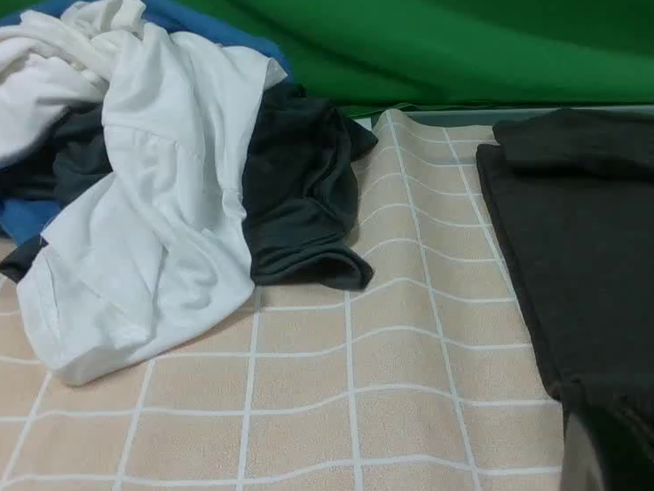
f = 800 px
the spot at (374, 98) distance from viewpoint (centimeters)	63.6
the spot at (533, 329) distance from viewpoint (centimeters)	39.1
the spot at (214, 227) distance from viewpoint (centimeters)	44.2
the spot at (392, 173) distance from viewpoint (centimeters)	52.8
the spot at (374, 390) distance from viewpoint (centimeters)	35.7
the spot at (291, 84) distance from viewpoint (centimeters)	53.4
